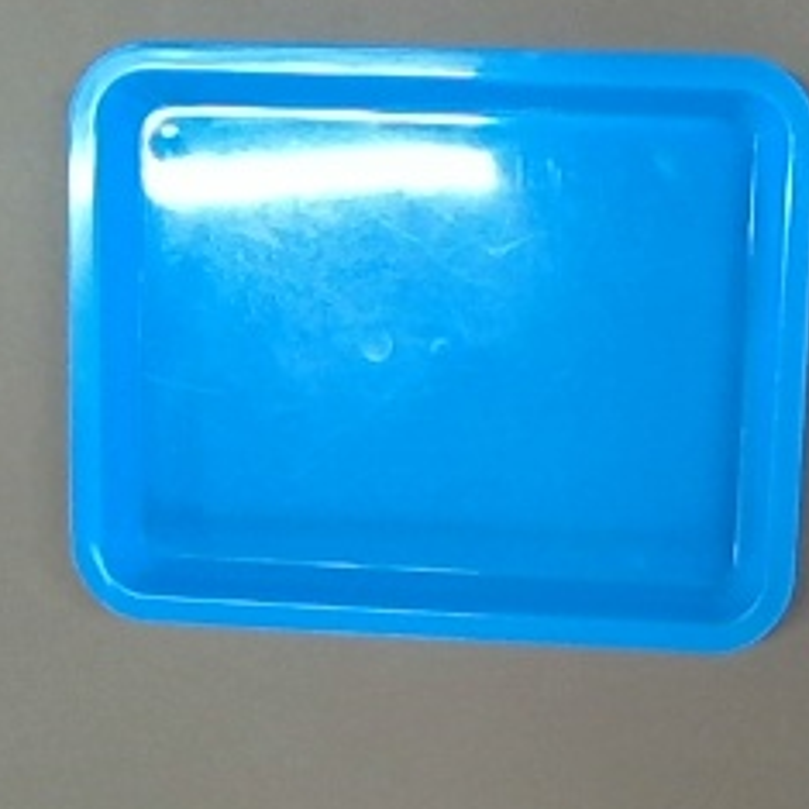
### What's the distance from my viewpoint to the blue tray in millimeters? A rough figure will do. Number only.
619

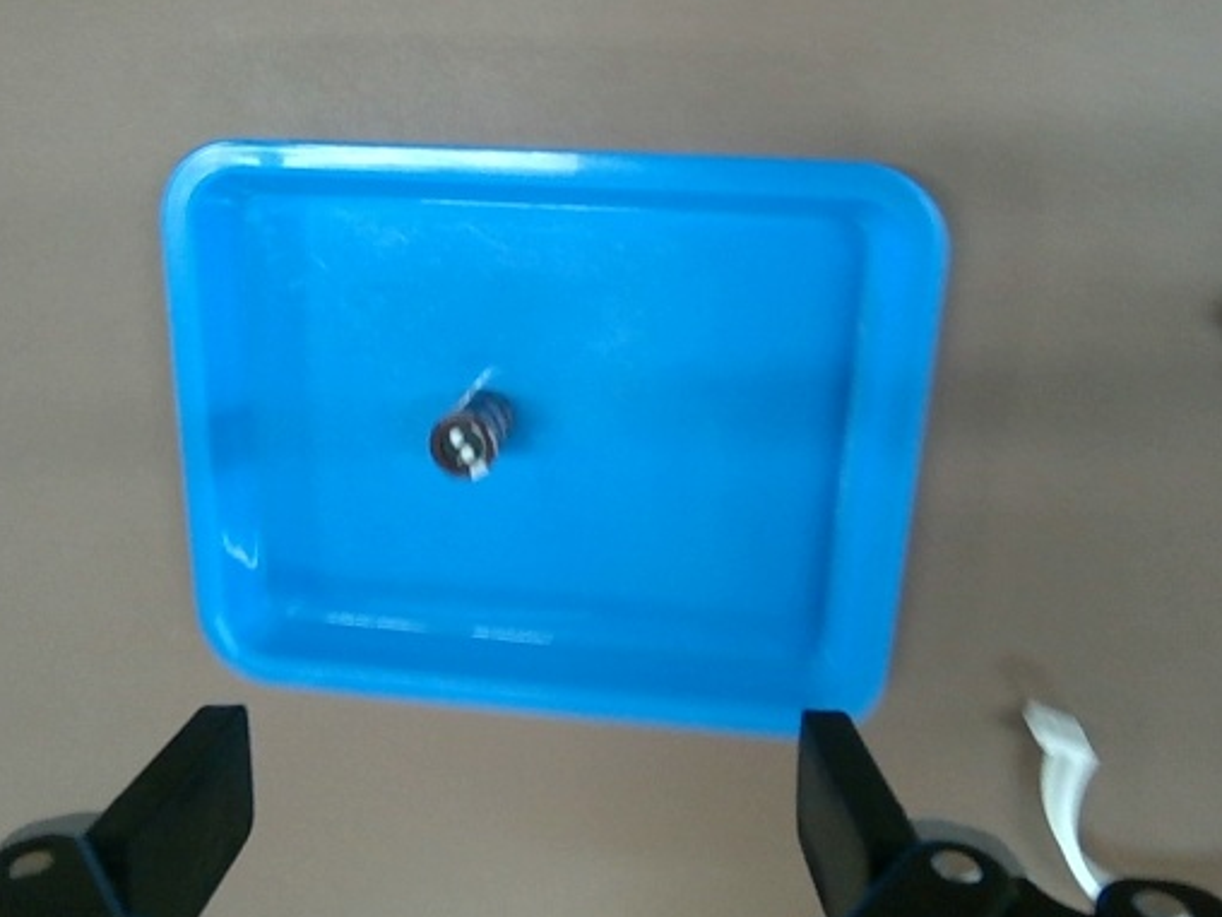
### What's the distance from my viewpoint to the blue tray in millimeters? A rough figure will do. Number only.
419

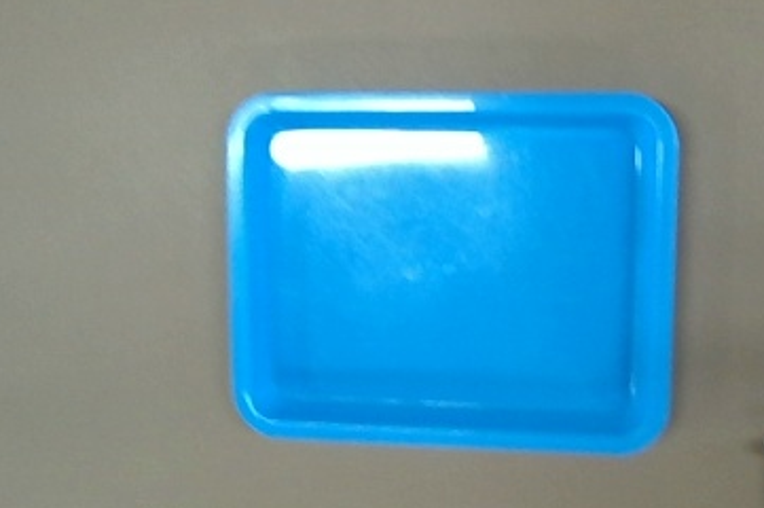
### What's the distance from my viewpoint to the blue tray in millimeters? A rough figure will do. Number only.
630

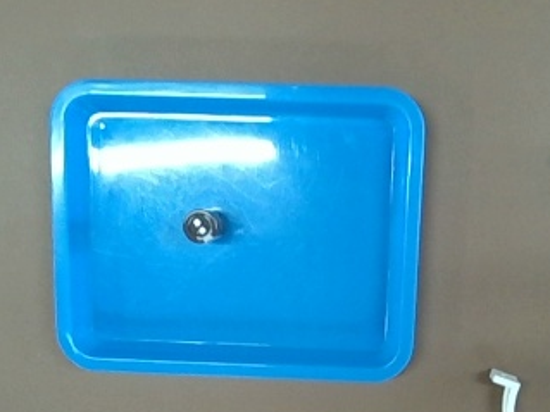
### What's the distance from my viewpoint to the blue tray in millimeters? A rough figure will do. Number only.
626

